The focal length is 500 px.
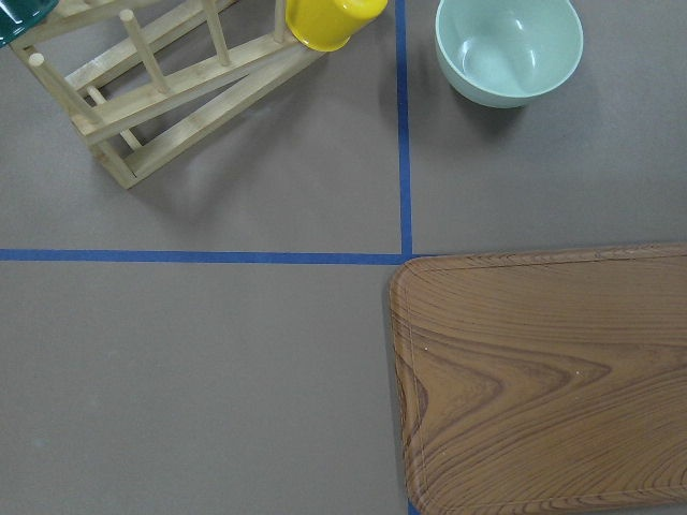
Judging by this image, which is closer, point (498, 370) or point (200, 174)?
point (498, 370)

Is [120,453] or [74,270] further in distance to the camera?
[74,270]

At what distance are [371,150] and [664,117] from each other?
0.300 m

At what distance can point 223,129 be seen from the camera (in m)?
0.474

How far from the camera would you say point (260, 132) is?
1.560 ft

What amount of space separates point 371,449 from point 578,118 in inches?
14.66

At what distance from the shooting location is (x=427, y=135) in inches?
19.04

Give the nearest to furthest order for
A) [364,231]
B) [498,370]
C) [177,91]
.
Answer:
[177,91] < [498,370] < [364,231]

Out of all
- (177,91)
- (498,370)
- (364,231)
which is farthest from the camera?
(364,231)

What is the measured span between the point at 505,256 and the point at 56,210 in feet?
1.324

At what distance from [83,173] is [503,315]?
399 mm

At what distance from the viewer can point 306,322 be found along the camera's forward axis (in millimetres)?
435

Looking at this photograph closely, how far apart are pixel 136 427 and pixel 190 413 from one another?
44mm

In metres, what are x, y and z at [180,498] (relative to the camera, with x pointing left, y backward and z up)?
(0.130, -0.396, -0.189)

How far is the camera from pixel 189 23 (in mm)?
483

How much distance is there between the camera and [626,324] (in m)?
0.435

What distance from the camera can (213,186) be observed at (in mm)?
461

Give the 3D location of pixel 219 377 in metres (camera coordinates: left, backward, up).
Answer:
(0.105, -0.420, -0.098)

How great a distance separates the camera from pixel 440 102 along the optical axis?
19.40 inches

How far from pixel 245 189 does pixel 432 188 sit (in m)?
0.174

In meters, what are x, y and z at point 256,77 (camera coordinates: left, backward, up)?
(0.083, -0.469, 0.172)

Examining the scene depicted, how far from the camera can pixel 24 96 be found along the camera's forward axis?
47.3 cm

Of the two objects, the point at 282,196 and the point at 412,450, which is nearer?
the point at 412,450
